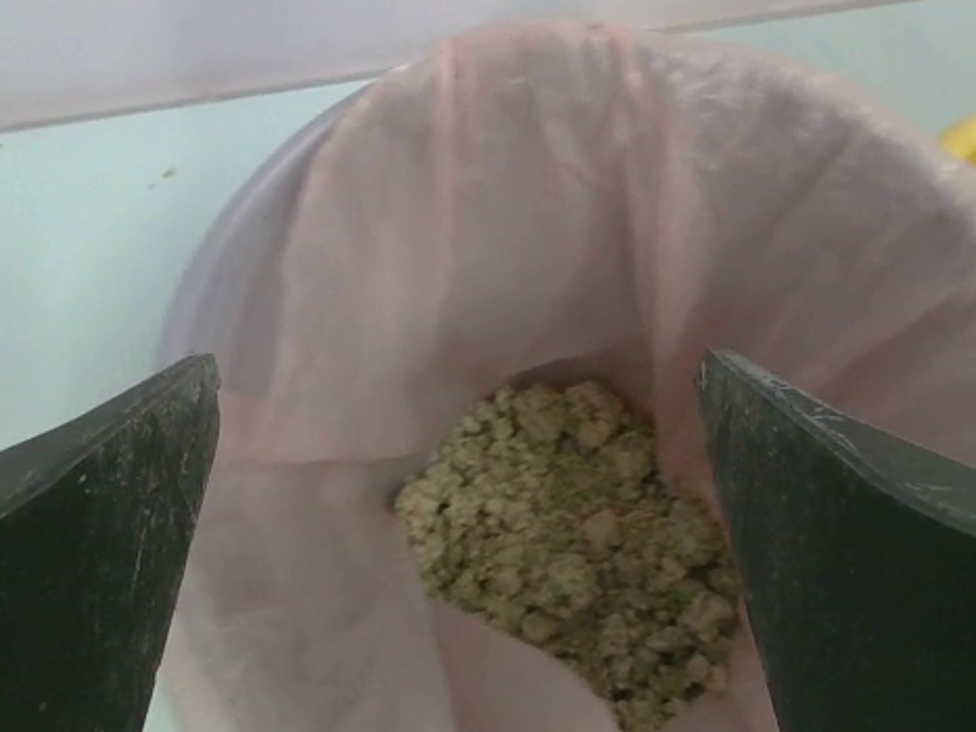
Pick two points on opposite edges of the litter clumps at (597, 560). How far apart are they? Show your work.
Real size ≈ 16.0 cm
Edge pixels: (453, 429), (724, 675)
Size in the image = sqrt((724 - 453)^2 + (675 - 429)^2) = 366 px
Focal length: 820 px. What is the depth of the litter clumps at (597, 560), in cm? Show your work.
Depth = focal length * real size / size in the image = 820 * 16.0 / 366 = 35.8 cm
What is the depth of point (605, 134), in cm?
24.9
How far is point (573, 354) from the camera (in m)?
0.352
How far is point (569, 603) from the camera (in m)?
0.331
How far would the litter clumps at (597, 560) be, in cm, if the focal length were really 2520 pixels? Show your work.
Depth = focal length * real size / size in the image = 2520 * 16.0 / 366 = 110.2 cm
